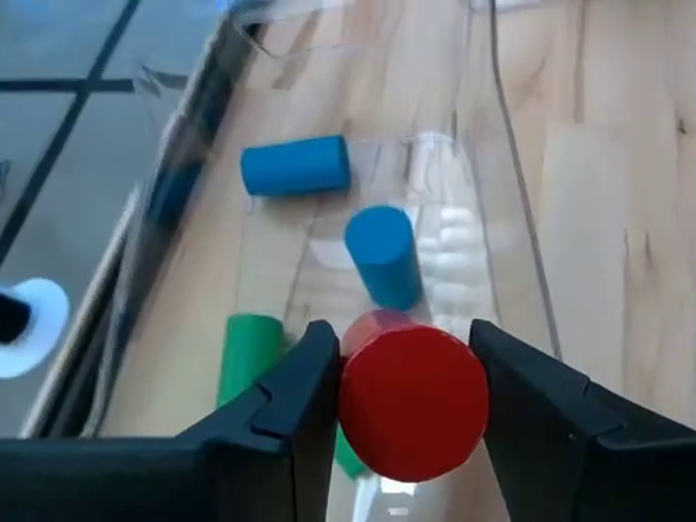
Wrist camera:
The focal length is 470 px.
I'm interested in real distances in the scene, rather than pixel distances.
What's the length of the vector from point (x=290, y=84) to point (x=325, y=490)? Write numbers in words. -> Thirty-two centimetres.
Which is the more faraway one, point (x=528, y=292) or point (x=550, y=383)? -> Point (x=528, y=292).
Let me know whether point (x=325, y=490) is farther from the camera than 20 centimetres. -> No.
